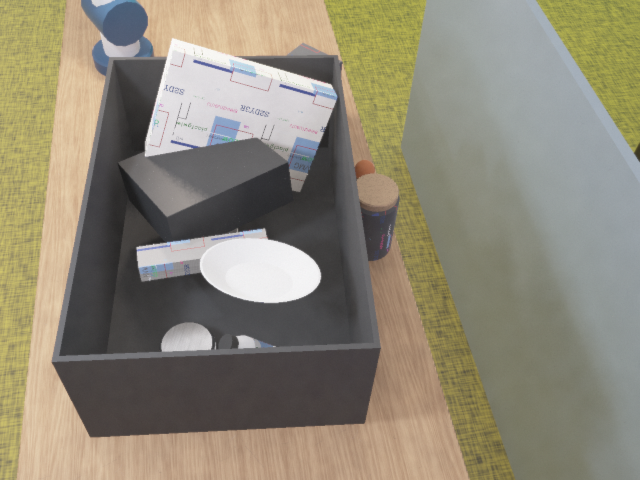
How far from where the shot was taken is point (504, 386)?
165.3 cm

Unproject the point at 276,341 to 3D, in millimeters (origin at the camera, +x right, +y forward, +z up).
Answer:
(-70, 1122, -163)

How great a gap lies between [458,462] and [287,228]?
1.649 feet

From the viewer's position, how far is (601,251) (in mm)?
1166

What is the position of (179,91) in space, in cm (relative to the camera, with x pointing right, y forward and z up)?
(-22.4, 111.7, 23.7)

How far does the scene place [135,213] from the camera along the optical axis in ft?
4.199

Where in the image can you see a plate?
(260, 270)

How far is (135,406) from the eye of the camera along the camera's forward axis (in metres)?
0.946

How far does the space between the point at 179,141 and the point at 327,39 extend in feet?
2.054

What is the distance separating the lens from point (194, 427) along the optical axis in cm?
101.0

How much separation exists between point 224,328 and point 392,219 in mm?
329

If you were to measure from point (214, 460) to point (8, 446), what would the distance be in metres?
0.887

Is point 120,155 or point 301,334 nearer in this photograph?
point 301,334

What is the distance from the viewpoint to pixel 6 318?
73.43 inches

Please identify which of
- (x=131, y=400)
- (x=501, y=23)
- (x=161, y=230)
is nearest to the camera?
(x=131, y=400)

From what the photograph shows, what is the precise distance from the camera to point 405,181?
2249 millimetres

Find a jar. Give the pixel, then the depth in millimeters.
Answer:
(378, 212), 1136 millimeters

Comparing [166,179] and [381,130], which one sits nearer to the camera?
[166,179]

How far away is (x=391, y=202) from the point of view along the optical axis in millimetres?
1130
